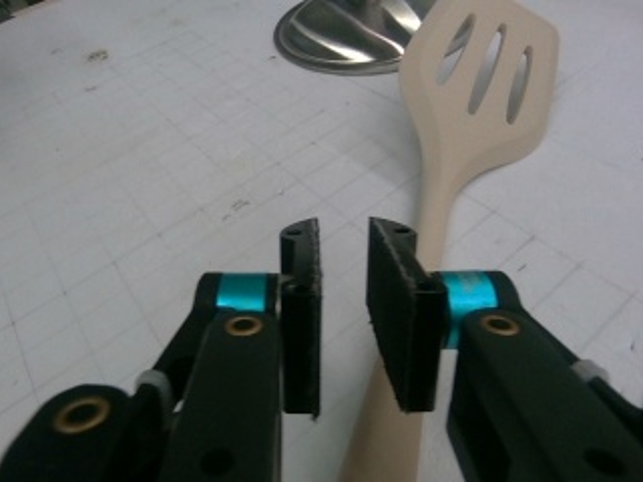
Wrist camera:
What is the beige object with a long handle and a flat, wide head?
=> A slotted spatula
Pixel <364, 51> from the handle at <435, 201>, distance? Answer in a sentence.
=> The distance from pixel <364, 51> to the handle at <435, 201> is 14.5 centimeters.
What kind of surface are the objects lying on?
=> A white surface with grid lines
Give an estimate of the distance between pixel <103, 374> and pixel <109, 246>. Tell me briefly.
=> The distance from pixel <103, 374> to pixel <109, 246> is 6.8 centimeters.
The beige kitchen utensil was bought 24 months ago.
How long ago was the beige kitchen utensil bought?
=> 24 months ago
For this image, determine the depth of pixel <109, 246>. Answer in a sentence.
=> In this image, the depth of pixel <109, 246> is roughly 20.5 centimeters.
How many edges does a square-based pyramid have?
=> Eight
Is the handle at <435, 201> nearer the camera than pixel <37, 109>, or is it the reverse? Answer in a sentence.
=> Weighing the handle at <435, 201> against pixel <37, 109> for camera distance, the nearer is the handle at <435, 201>.
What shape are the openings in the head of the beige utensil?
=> They are long, narrow slots with rounded ends.
